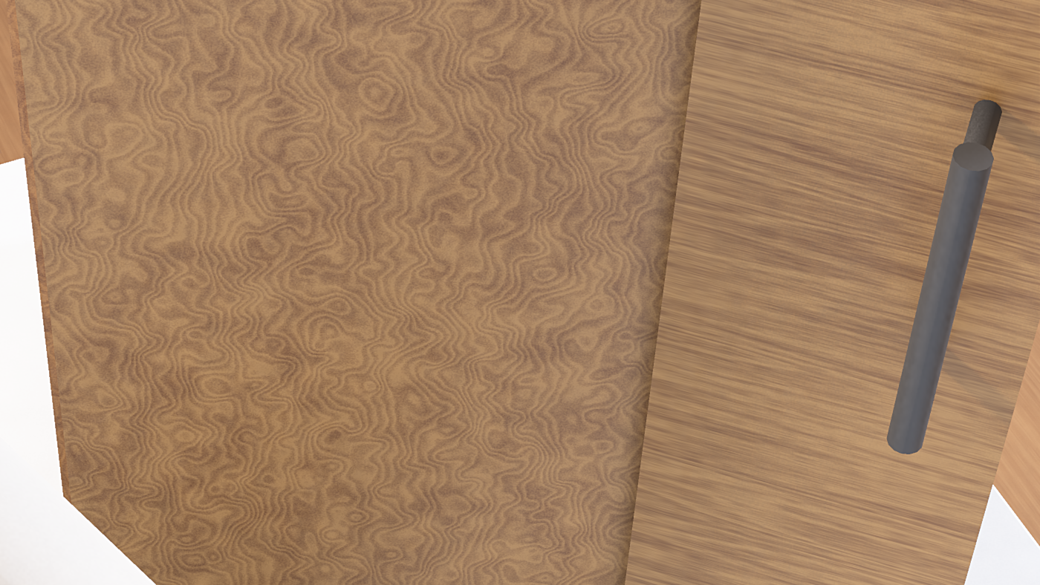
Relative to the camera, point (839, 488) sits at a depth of 88.9 cm.
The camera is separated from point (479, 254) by 84.1 cm.
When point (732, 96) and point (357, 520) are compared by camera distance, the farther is point (357, 520).
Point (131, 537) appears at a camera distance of 93.4 cm.
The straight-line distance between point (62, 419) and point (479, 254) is 15.2 cm.
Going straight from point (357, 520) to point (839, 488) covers 16.5 cm.
